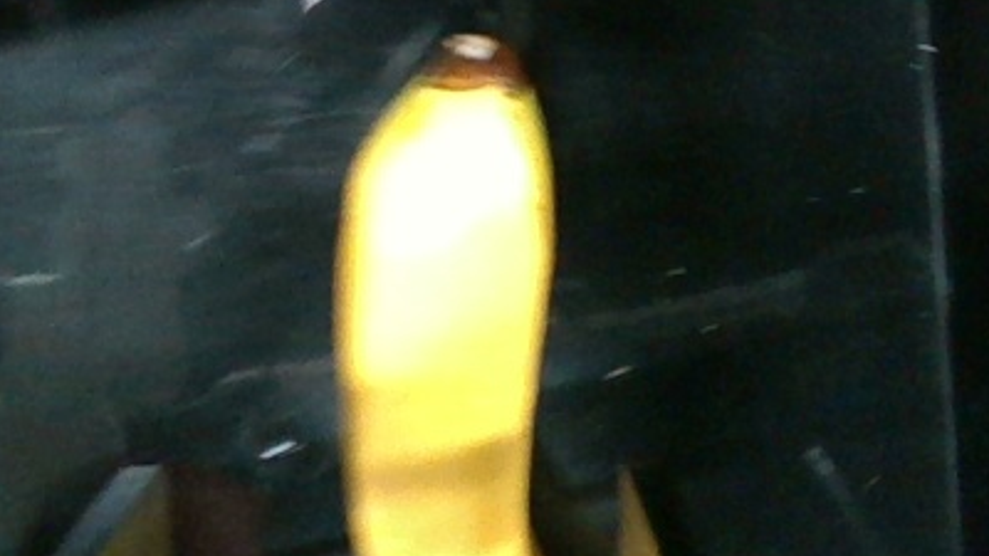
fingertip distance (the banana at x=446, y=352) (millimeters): 27
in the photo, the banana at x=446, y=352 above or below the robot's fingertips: above
